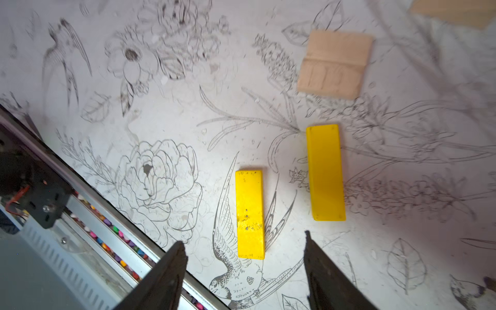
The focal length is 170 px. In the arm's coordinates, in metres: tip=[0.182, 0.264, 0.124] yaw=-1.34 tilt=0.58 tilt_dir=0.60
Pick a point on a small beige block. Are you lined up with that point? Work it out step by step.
Small beige block: at (334, 62)
Going straight down, the gripper lands at: (267, 205)
Gap right in the picture ≈ 0.071 m
Gap up in the picture ≈ 0.141 m
Picture right, in the arm's axes = (cos(yaw), sin(yaw)) = (cos(-1.34), sin(-1.34)) = (0.229, -0.973)
Picture up, in the arm's axes = (-sin(yaw), cos(yaw)) = (0.973, 0.229)
Move = gap right * picture right + gap up * picture up = 0.071 * (0.229, -0.973) + 0.141 * (0.973, 0.229) = (0.153, -0.037) m
New position = tip + move = (0.182, 0.264) + (0.153, -0.037) = (0.335, 0.227) m
Length of the move = sqrt(0.153^2 + (-0.037)^2) = 0.157 m
Lined up (within 0.02 m)? 0.157 >= 0.02, so no
